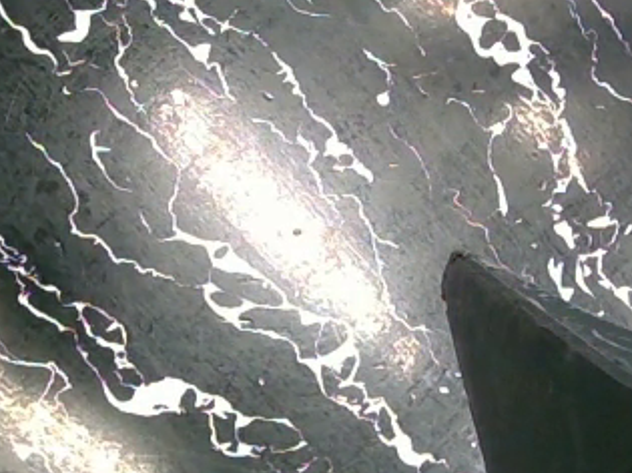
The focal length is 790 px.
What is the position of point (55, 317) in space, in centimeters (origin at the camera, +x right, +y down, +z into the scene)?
(-10.3, 3.2, 30.2)

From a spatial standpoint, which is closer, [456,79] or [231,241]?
[231,241]

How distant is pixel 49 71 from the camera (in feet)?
0.96

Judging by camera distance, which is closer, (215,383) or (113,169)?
(113,169)

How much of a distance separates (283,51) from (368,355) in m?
0.14

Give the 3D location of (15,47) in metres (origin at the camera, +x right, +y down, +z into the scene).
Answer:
(-0.116, -0.073, 0.287)

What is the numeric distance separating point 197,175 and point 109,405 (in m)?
0.10

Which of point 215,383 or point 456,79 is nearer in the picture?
point 215,383

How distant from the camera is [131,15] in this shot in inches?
11.88

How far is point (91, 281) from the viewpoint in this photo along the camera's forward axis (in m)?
0.30

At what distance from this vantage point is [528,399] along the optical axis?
0.12 metres

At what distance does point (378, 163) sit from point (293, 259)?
0.06m

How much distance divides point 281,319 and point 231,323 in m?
0.02

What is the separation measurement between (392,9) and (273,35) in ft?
0.18

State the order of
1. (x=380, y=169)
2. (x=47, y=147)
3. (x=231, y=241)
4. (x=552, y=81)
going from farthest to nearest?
1. (x=552, y=81)
2. (x=380, y=169)
3. (x=231, y=241)
4. (x=47, y=147)

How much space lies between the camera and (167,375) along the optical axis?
32.0 centimetres

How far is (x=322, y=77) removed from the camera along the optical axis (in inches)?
13.08

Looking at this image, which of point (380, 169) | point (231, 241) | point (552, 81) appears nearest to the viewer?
point (231, 241)

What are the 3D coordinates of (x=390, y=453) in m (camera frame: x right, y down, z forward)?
(0.032, 0.095, 0.358)

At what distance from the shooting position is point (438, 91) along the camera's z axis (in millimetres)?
352

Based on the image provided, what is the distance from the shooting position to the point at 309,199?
0.34 m

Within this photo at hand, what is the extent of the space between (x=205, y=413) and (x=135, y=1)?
0.17 meters

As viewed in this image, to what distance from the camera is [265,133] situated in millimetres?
326
